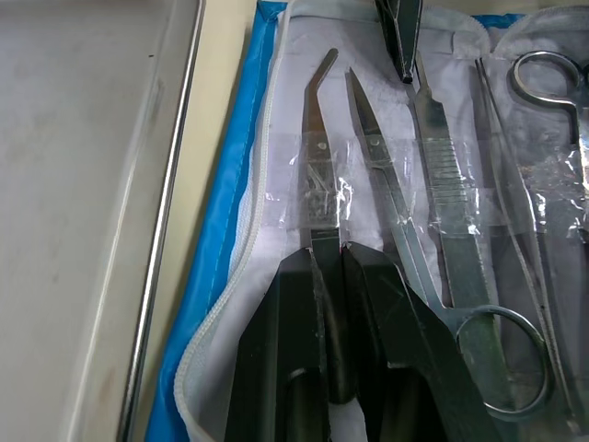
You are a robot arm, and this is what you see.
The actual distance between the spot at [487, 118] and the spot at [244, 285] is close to 4 inches.
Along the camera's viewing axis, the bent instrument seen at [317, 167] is 4 inches out.
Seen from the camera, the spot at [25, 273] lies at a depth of 5 inches.
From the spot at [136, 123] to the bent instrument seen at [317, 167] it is 3 inches.
